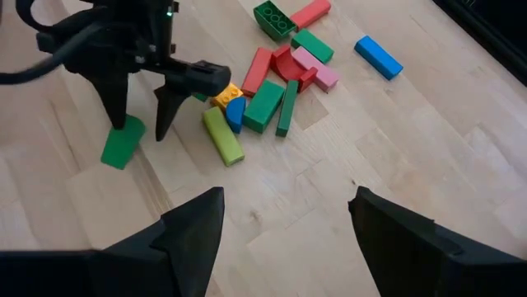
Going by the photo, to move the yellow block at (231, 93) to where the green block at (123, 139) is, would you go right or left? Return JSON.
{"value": "left"}
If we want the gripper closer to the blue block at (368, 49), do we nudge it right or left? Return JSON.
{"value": "right"}
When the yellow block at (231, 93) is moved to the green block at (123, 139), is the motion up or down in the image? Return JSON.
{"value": "down"}
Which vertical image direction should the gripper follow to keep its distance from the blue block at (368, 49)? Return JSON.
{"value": "down"}
